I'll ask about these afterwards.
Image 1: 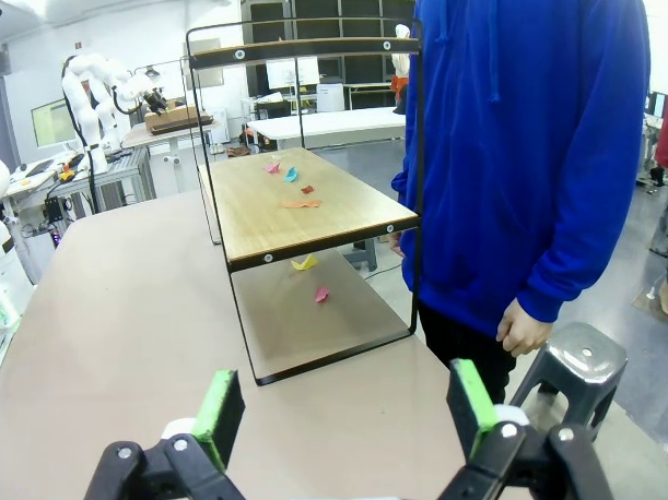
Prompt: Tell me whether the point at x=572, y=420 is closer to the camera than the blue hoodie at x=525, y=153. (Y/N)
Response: N

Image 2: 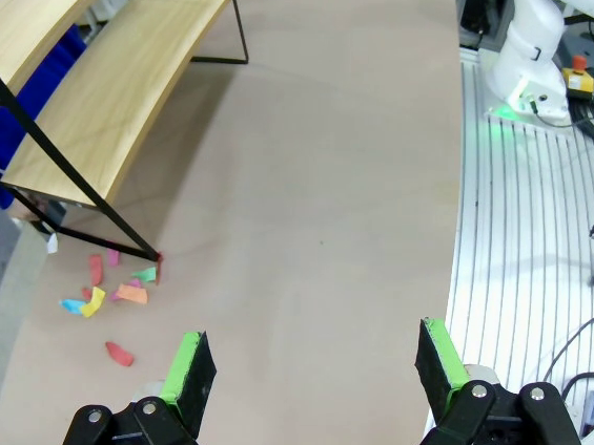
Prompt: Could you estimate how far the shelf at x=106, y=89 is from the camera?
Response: 44.5 cm

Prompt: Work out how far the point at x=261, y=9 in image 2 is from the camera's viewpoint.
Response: 75.1 cm

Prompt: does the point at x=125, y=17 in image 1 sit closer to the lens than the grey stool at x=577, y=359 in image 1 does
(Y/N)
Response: N

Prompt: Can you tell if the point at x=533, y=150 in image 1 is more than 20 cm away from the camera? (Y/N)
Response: Y

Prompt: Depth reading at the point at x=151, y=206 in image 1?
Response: 99.8 cm

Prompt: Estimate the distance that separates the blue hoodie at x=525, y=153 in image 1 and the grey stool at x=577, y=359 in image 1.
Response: 80.4 cm

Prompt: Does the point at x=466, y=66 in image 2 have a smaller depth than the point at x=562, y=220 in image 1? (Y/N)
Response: N

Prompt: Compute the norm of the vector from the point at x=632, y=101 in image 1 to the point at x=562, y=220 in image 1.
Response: 17.5 cm

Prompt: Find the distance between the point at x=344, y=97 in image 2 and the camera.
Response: 61.8 cm

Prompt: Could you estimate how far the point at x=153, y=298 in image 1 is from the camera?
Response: 59.6 cm

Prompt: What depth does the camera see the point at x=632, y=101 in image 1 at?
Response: 32.3 cm

